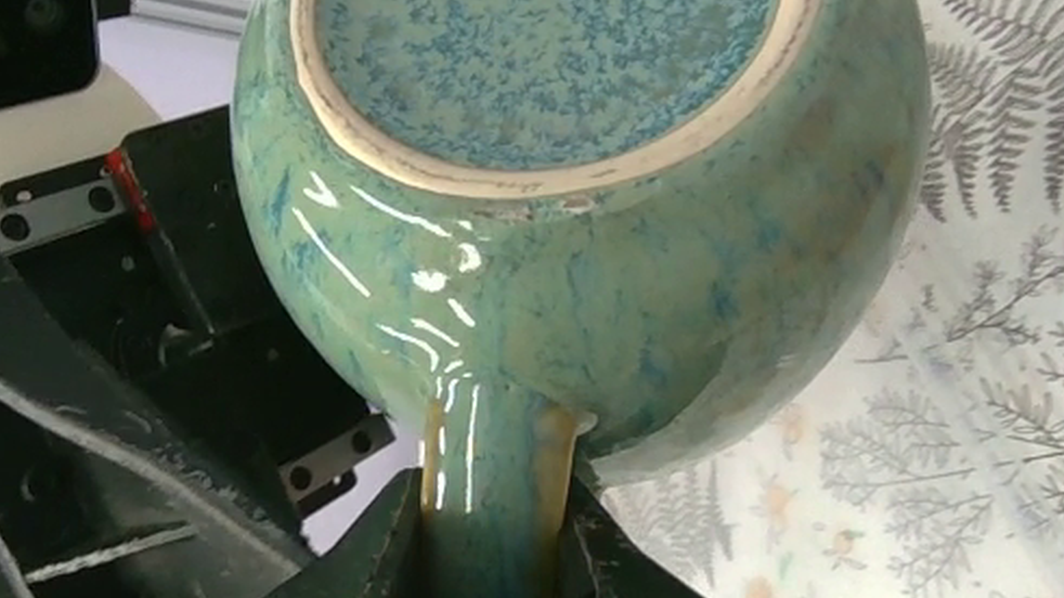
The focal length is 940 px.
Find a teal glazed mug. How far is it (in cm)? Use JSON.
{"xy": [584, 94], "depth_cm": 11.9}
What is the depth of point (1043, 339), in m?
0.28
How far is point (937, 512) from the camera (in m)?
0.31
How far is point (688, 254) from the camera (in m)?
0.11
